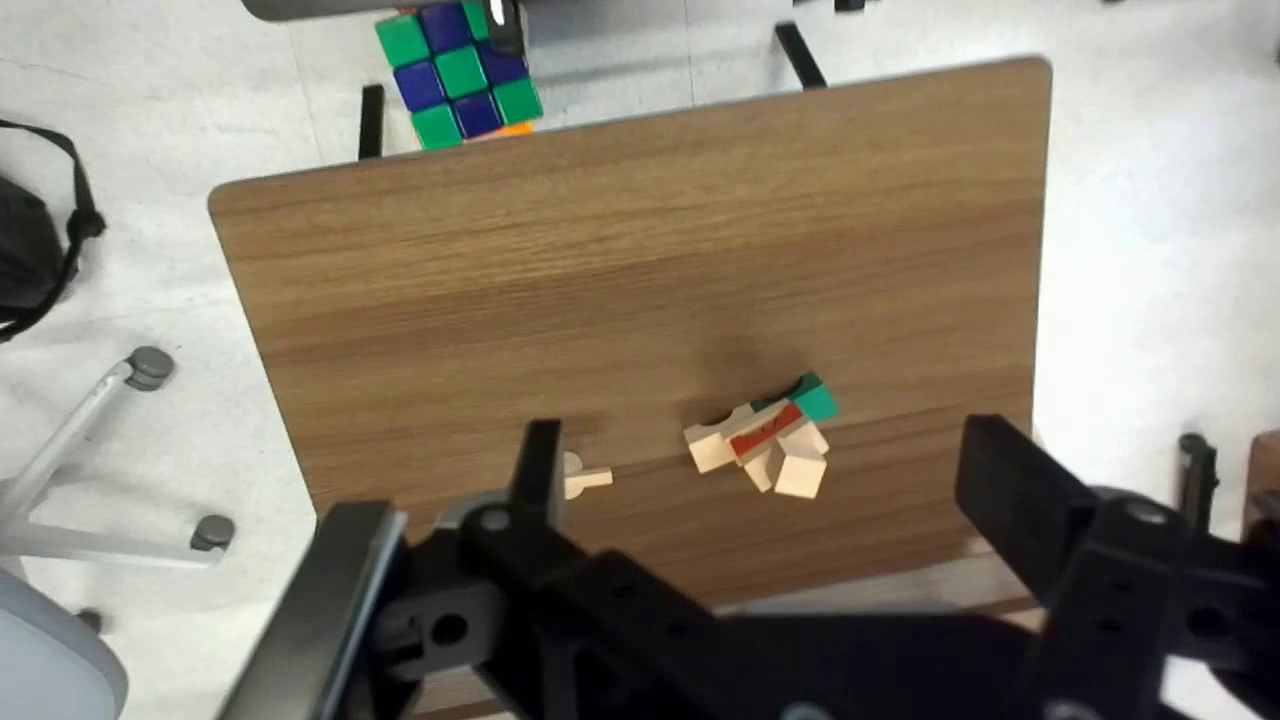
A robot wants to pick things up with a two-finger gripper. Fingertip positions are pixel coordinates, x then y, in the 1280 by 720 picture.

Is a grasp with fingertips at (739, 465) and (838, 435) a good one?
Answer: Yes

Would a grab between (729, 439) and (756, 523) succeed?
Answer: No

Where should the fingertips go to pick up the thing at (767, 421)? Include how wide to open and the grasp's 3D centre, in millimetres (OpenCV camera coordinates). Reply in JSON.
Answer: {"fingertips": [[737, 479], [837, 431]], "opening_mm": 84, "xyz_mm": [111, 71, 561]}

